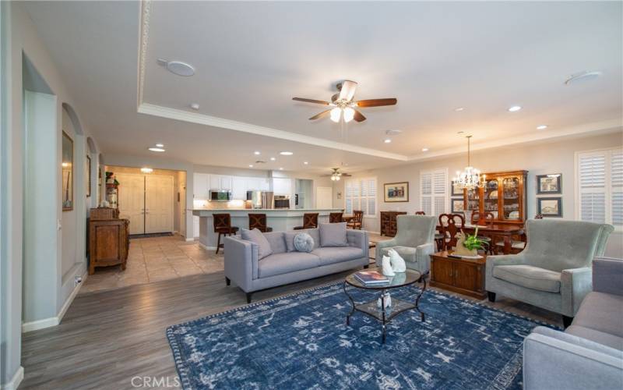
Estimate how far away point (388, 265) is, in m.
2.668
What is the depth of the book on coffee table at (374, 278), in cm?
255.7
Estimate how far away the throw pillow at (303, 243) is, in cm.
395.9
